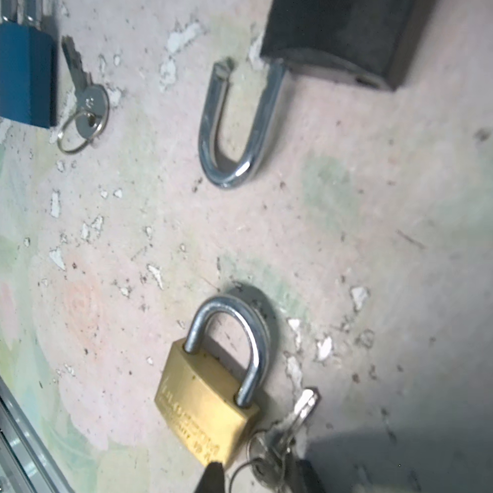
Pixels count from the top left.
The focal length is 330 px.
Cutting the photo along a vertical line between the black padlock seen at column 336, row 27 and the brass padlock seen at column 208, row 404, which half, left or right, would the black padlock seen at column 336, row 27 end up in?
right
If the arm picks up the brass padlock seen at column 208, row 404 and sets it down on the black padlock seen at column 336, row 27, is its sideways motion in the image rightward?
yes
